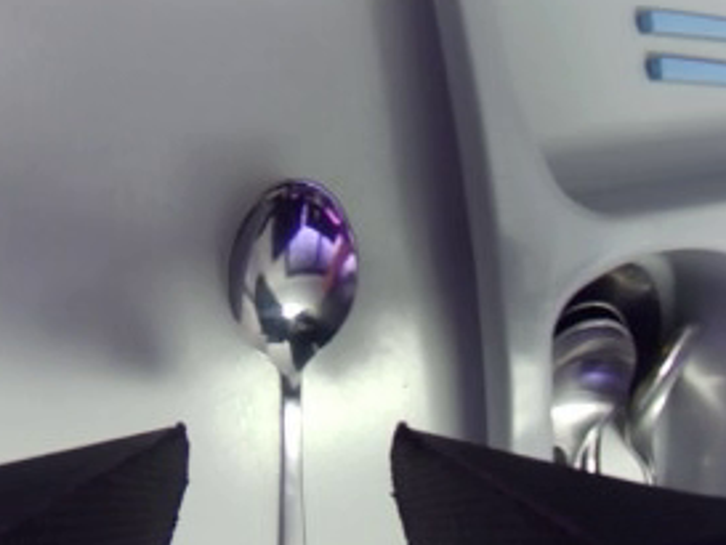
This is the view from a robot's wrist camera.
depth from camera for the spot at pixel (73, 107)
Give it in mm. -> Looks like 119 mm.
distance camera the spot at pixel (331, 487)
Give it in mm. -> 145 mm from the camera.
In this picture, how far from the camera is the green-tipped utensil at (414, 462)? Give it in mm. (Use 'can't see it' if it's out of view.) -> can't see it
